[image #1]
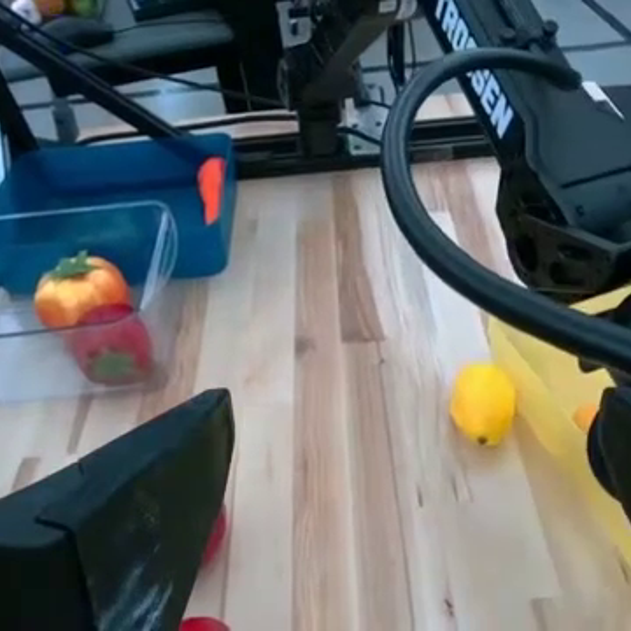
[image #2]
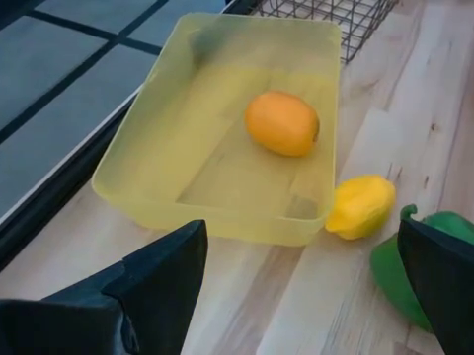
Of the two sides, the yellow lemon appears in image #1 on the right.
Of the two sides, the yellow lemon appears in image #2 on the right.
